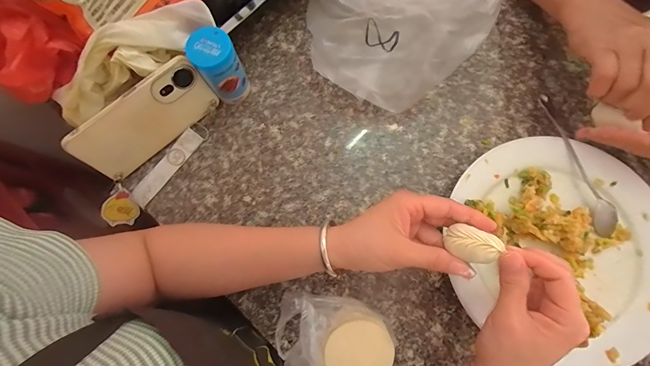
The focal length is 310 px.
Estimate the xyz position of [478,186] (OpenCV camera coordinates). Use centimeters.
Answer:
(17.9, 0.4, 36.0)

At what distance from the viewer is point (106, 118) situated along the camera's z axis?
33.5 cm

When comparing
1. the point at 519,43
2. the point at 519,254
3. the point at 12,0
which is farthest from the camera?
the point at 519,43

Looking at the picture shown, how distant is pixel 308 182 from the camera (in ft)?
1.27

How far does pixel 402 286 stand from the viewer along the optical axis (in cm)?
35.6

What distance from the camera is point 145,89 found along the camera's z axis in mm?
341

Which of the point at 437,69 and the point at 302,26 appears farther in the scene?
the point at 302,26

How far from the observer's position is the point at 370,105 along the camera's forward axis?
40.7 centimetres

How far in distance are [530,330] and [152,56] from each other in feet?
1.48

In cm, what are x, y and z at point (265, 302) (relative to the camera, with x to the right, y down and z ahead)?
(-6.8, 13.8, 35.6)

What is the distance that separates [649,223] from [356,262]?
34.1 centimetres

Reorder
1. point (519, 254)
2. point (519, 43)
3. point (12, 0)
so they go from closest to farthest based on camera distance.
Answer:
point (519, 254), point (12, 0), point (519, 43)

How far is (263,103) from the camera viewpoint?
1.353 ft

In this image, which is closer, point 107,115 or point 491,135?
point 107,115

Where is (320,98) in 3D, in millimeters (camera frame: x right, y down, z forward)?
(-7, -112, 412)

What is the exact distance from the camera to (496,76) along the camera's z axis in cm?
41.2

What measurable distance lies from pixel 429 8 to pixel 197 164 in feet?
1.04

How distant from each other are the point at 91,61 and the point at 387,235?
0.35m

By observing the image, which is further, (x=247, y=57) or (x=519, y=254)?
(x=247, y=57)

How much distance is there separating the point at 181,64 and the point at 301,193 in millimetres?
201

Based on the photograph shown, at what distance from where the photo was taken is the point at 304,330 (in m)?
0.30

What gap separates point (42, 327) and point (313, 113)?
32.6 centimetres

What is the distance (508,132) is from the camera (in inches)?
15.54
